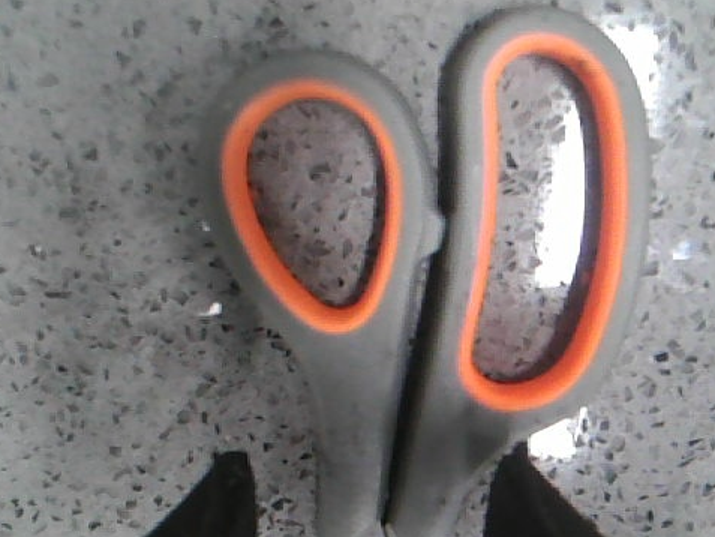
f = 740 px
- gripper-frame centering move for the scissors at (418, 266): 0.9 centimeters right, then 3.1 centimeters up
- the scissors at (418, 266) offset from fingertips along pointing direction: 2.8 centimeters
